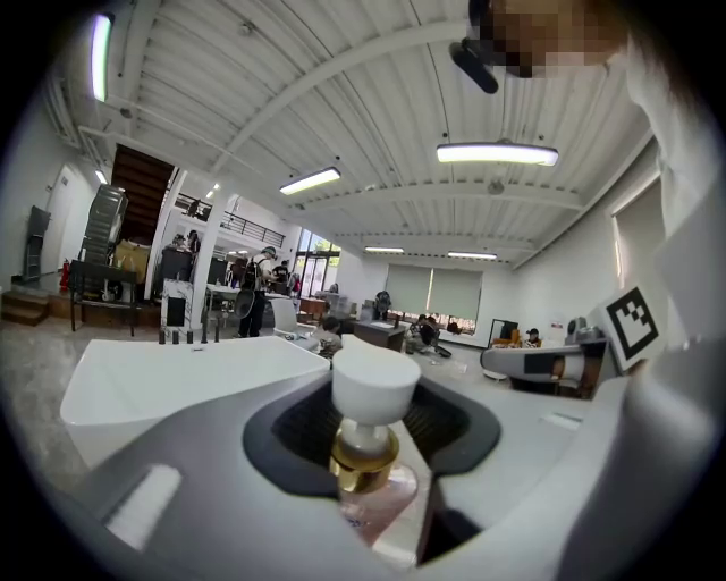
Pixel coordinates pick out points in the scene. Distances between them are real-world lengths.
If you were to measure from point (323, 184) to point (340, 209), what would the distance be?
0.871m

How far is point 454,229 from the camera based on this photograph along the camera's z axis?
3.434 metres

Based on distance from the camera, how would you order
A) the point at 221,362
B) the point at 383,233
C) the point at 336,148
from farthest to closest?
1. the point at 383,233
2. the point at 336,148
3. the point at 221,362

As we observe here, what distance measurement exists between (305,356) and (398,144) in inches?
93.80

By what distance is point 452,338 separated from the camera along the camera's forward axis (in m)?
5.209

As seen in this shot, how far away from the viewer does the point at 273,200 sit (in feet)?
10.728

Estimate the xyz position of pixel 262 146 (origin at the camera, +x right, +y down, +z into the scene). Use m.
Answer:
(-1.429, -1.964, 1.743)

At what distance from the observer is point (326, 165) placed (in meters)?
2.134

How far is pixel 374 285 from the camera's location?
6.066m

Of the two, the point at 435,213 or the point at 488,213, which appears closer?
the point at 488,213

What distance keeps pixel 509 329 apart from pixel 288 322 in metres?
5.415

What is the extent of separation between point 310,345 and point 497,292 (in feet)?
18.005

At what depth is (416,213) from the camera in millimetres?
3144

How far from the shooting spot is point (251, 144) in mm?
1676

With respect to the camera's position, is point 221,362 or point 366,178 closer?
point 221,362

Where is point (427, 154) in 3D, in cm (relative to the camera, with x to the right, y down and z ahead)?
(72.3, -159.9, 167.1)

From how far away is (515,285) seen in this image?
14.017 ft
